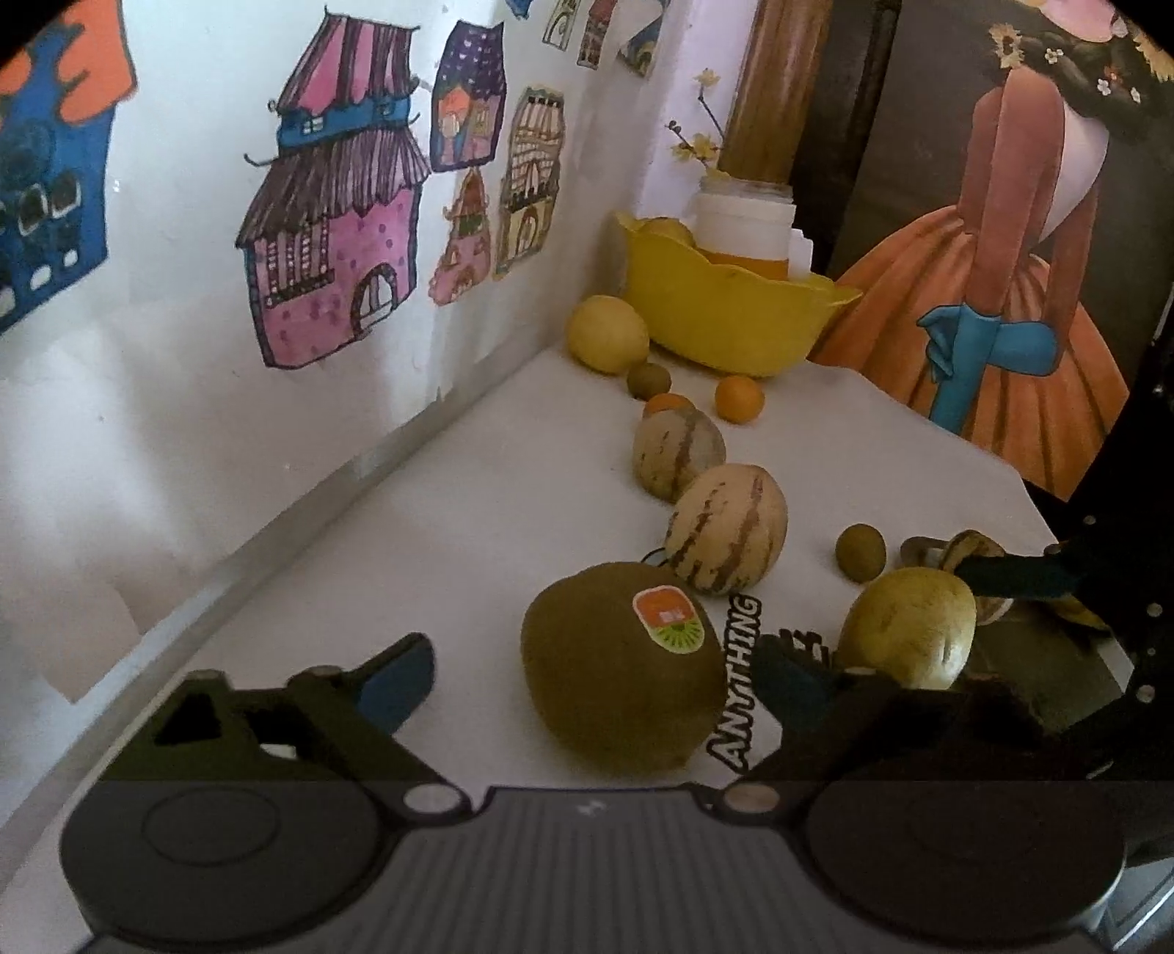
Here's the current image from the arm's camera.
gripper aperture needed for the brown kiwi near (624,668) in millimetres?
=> Approximately 54 millimetres
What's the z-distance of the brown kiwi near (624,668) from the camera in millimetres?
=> Approximately 133 millimetres
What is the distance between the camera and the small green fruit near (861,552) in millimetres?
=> Approximately 248 millimetres
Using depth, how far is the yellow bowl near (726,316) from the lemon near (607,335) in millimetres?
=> Approximately 95 millimetres
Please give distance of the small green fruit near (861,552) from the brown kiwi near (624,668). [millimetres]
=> Approximately 172 millimetres
